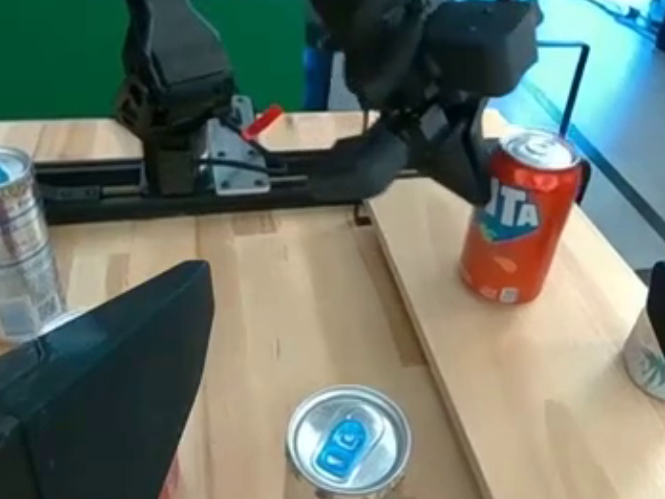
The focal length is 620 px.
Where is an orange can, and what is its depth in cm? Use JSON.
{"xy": [516, 224], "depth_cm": 41.6}
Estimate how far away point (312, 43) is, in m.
1.882
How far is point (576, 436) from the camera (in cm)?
37.5
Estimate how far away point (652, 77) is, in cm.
322.5
